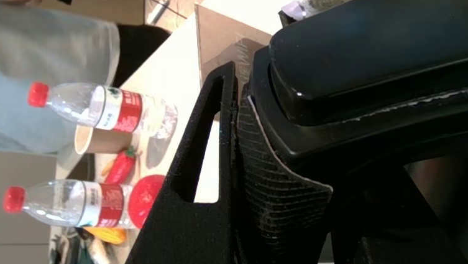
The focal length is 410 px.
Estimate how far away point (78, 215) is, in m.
0.553
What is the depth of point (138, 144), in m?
0.721
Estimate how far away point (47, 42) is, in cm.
87.3
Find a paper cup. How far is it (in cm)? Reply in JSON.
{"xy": [96, 141], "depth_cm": 68.1}
